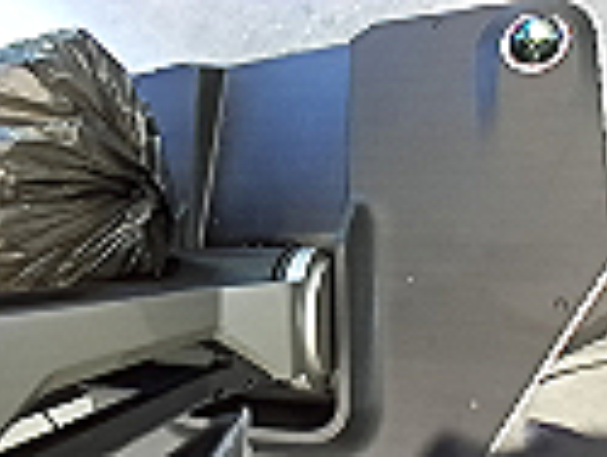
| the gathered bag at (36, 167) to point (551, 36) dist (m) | 0.409 |
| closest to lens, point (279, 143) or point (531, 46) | point (531, 46) |
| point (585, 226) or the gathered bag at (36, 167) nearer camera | gathered bag at (36, 167) |
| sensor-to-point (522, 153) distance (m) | 0.374 |
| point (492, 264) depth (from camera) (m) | 0.375 |
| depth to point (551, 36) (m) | 0.370 |
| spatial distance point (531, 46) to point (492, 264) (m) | 0.195 |
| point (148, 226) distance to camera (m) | 0.330 |
